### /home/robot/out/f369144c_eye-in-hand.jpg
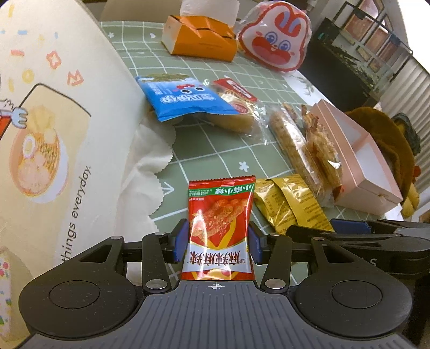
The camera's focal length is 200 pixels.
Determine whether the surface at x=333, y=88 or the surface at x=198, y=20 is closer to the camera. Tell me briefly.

It looks like the surface at x=198, y=20 is nearer.

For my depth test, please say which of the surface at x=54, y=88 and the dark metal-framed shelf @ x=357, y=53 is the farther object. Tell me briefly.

The dark metal-framed shelf @ x=357, y=53 is more distant.

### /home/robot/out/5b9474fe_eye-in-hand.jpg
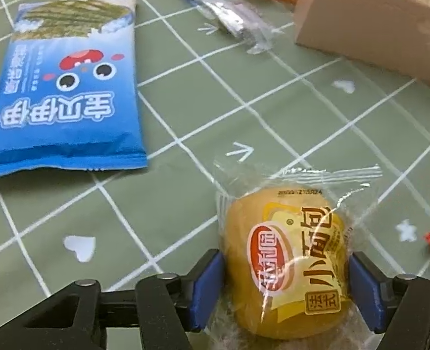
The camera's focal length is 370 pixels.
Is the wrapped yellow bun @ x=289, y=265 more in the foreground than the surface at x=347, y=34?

Yes.

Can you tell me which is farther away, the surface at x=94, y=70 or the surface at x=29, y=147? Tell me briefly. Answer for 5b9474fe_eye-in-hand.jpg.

The surface at x=94, y=70.

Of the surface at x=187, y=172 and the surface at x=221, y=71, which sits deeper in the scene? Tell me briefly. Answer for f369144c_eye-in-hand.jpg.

The more distant is the surface at x=221, y=71.

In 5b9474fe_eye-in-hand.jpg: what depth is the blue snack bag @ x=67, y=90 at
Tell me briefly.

Roughly 0.196 m from the viewpoint.

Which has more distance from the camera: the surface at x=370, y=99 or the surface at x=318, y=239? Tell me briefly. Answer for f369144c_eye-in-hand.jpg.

My answer is the surface at x=370, y=99.

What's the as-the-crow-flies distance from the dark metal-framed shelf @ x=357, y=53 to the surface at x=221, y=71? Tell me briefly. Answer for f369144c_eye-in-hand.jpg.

roughly 2.275 m

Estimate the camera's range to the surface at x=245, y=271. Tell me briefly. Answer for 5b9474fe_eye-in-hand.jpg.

The depth is 0.137 m.

